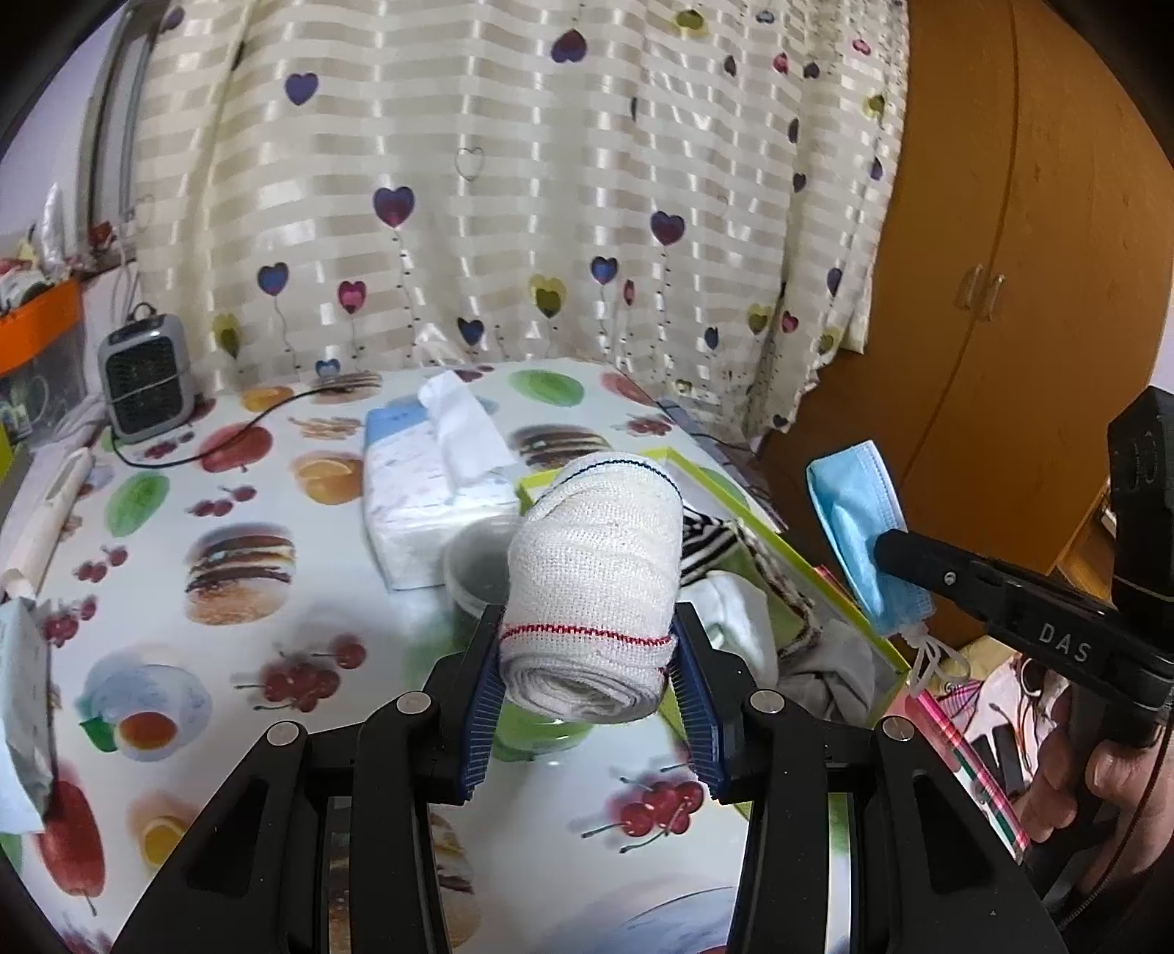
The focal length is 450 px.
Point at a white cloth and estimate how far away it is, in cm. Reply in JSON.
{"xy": [588, 643], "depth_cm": 9.1}
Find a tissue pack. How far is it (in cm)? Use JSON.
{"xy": [413, 505], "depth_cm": 24.3}
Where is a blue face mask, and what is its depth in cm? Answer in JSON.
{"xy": [850, 485], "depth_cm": 16.9}
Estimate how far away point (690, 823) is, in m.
0.184
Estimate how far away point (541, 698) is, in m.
0.101
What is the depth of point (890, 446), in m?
0.833
